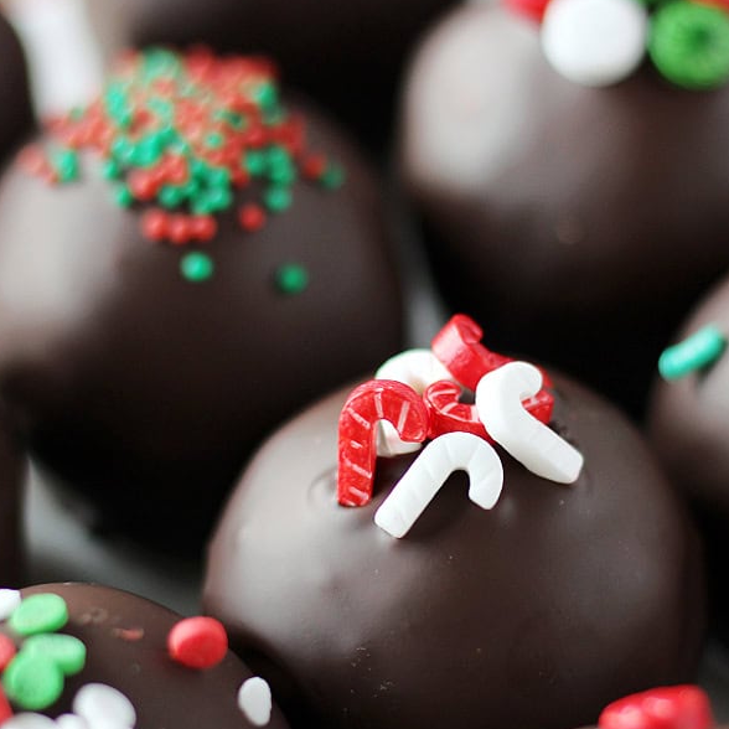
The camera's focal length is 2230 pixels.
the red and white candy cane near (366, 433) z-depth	15 centimetres
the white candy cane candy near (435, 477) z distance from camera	14 centimetres
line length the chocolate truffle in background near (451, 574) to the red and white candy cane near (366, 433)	1 centimetre
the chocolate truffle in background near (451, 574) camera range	14 centimetres
